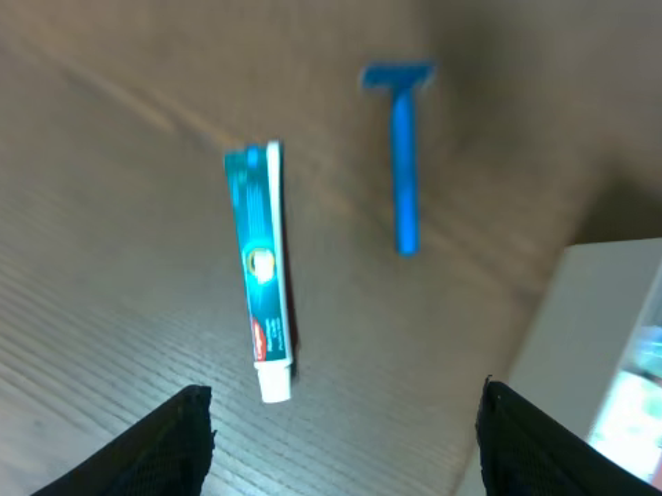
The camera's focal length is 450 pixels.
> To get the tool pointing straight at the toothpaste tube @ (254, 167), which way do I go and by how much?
Left: 45 millimeters, then up: 2 millimeters.
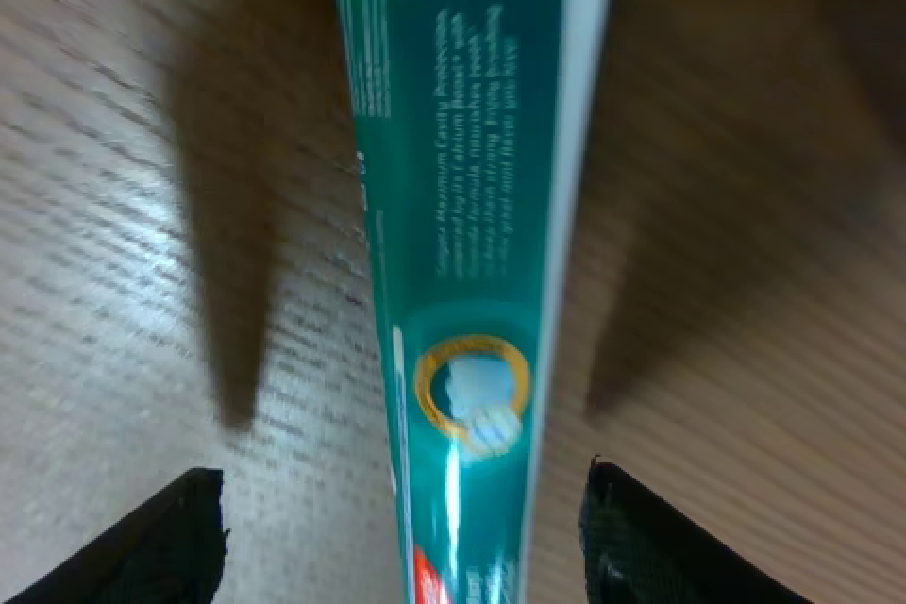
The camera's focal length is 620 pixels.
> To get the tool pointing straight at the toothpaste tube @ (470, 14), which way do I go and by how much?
Right: 9 millimeters, then up: 69 millimeters.
